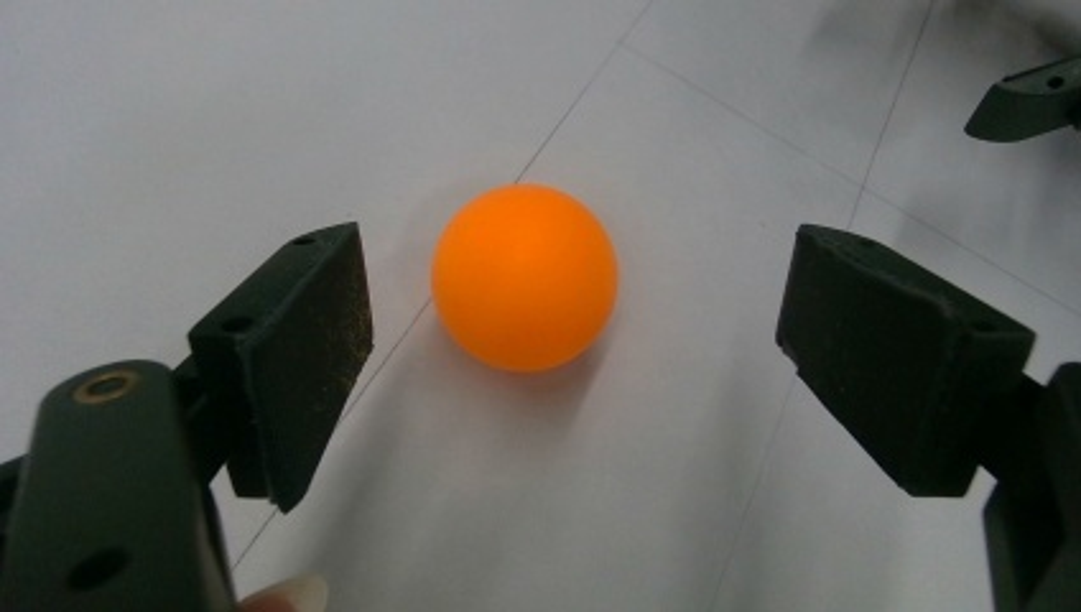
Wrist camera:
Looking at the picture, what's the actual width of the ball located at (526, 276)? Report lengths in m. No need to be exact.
Roughly 0.04 m

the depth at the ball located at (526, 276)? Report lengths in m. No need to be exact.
Roughly 0.10 m

